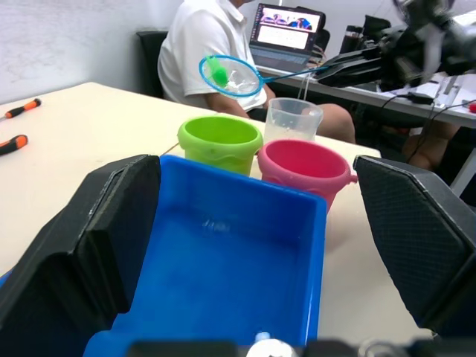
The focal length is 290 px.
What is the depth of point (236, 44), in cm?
93.1
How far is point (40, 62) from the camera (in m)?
0.67
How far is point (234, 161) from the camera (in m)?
0.35
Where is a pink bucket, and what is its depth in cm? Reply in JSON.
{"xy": [298, 163], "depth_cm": 39.7}
